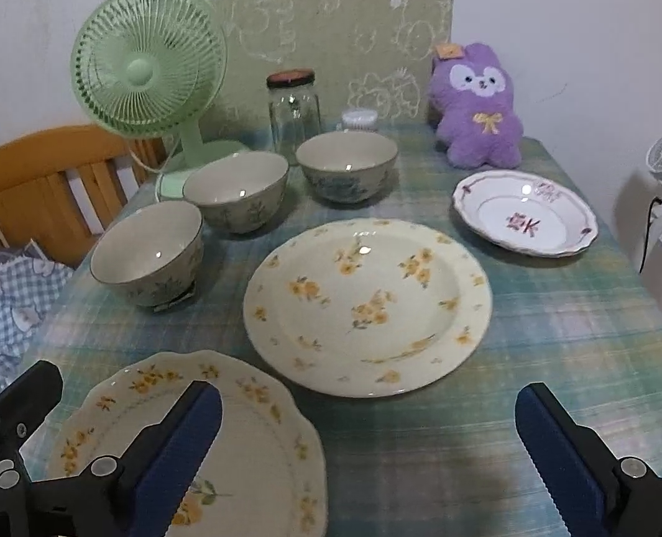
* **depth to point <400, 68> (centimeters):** 58.4
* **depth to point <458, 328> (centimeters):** 27.2
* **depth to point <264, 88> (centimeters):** 62.6
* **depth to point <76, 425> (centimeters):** 23.3
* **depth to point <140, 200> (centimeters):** 55.8
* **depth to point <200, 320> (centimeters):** 35.2
